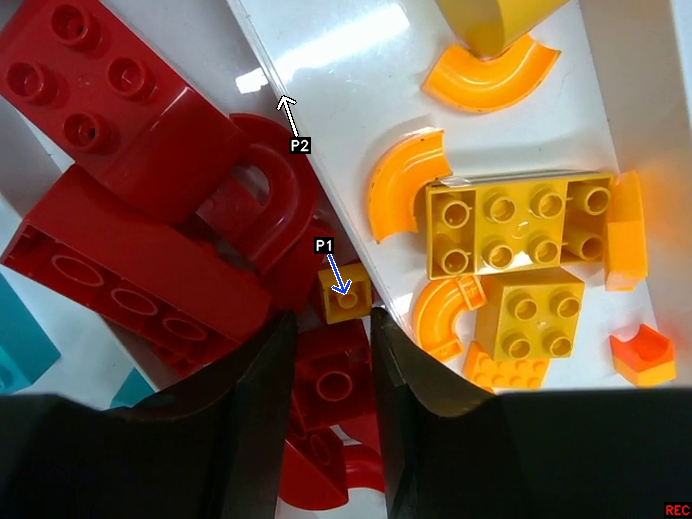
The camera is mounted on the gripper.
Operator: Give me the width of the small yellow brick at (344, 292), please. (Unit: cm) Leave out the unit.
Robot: 1.8
